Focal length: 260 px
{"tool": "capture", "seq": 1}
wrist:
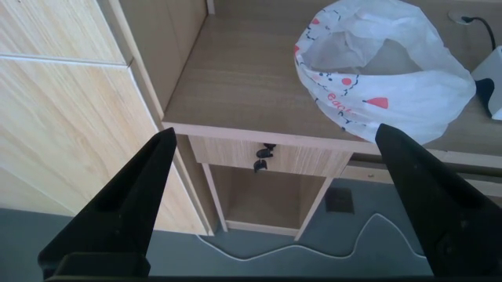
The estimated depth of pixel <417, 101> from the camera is 31.4 centimeters.
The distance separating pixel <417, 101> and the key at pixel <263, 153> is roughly 23.5 centimeters.
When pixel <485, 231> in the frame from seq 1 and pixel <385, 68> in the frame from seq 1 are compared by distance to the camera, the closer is pixel <485, 231> in the frame from seq 1.
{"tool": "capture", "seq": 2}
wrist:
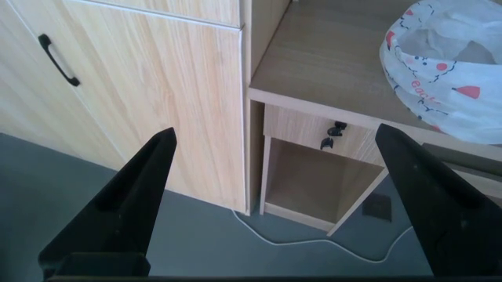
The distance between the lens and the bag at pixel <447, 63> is 33.3 centimeters.
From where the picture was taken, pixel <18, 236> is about 98.1 centimeters away.
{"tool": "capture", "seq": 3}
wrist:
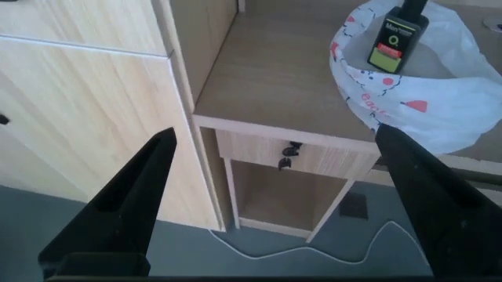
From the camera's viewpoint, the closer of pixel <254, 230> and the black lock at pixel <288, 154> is the black lock at pixel <288, 154>.
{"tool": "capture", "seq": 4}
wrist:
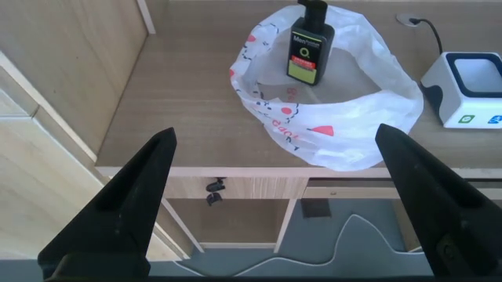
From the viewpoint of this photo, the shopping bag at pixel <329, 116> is 28.0 centimeters away.
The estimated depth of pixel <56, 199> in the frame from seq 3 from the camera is 108.7 centimeters.
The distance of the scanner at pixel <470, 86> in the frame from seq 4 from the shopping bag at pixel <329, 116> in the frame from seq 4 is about 28.2 centimeters.
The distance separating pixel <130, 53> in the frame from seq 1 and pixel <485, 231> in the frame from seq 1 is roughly 36.3 centimeters.
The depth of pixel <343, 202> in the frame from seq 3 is 108.5 centimeters.
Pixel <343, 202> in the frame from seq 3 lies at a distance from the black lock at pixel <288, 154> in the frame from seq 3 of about 74.1 centimeters.
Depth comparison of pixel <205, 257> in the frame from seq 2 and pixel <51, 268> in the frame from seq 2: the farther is pixel <205, 257> in the frame from seq 2.
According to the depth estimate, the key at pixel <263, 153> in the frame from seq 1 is 44.8 centimeters from the camera.
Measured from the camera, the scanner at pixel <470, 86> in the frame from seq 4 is 39.3 centimeters away.
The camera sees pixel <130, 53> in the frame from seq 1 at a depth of 32.4 centimeters.
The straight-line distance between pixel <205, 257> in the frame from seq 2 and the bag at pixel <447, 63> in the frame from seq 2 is 91.1 centimeters.
